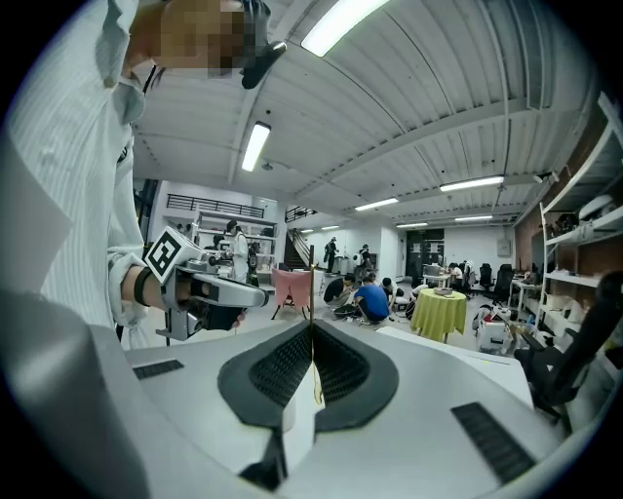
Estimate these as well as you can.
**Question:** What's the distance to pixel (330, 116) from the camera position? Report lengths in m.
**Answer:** about 1.580 meters

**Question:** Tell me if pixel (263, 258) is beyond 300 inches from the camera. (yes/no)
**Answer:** no

